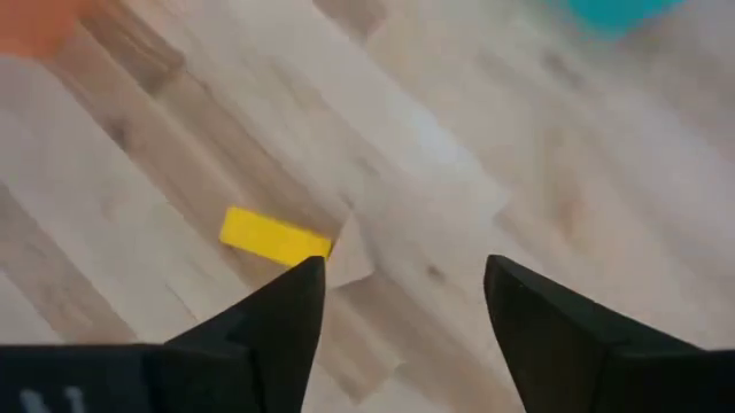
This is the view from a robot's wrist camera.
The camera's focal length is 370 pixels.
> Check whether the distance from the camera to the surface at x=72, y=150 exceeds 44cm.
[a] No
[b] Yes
[a]
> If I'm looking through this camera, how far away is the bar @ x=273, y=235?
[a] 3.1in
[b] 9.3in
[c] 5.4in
[b]
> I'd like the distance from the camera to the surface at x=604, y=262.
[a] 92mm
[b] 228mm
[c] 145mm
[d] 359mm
[b]
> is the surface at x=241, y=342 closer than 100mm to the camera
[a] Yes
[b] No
[a]
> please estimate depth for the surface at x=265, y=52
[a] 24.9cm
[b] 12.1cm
[a]
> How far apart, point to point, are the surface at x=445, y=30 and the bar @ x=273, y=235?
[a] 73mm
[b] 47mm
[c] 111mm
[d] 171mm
[d]
